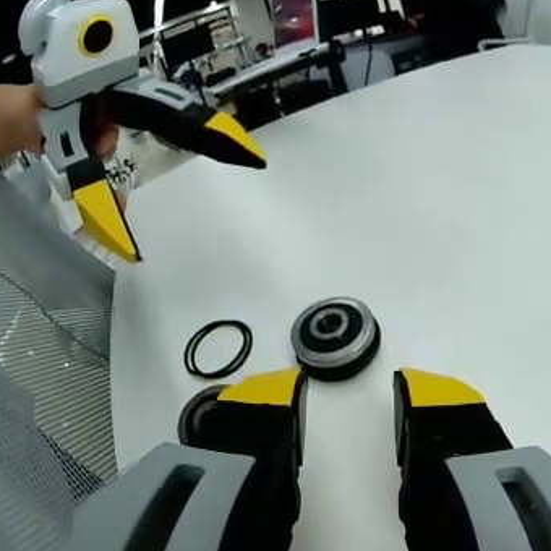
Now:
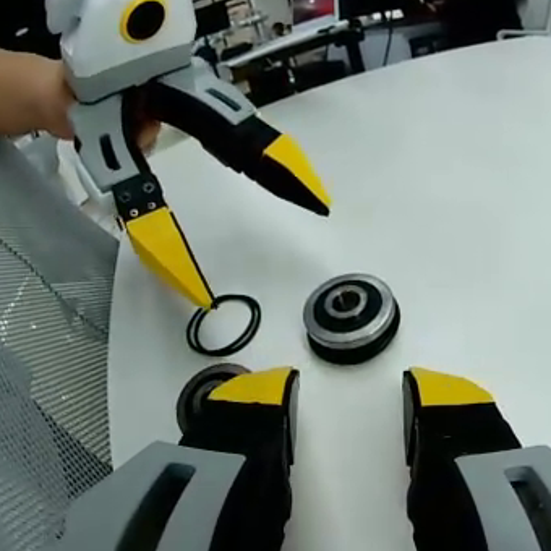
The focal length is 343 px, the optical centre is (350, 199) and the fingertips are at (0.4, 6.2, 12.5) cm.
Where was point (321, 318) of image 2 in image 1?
[307, 340]
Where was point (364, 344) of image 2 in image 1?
[348, 362]
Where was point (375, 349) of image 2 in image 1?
[358, 366]
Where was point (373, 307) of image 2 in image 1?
[354, 327]
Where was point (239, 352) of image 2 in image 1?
[233, 374]
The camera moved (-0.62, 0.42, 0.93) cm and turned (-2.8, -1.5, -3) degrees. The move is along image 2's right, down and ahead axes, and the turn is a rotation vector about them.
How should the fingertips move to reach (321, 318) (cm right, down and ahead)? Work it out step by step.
Same point in image 1: (307, 340)
Lens distortion: too large to triangulate
Estimated depth ≈ 14.4 cm
Right of the camera ≈ -1.3 cm
Down from the camera ≈ 5.3 cm
From the fingertips = (right, down, depth) − fingertips = (-1.3, 5.3, 14.4) − (0.4, 6.2, 12.5) = (-1.7, -0.9, 1.9) cm
Would the fingertips close on that exact spot? no
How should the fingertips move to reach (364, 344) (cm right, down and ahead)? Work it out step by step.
Same point in image 1: (348, 362)
Lens distortion: too large to triangulate
Estimated depth ≈ 13.3 cm
Right of the camera ≈ 0.6 cm
Down from the camera ≈ 6.0 cm
From the fingertips = (right, down, depth) − fingertips = (0.6, 6.0, 13.3) − (0.4, 6.2, 12.5) = (0.2, -0.2, 0.8) cm
Would the fingertips close on that exact spot? maybe
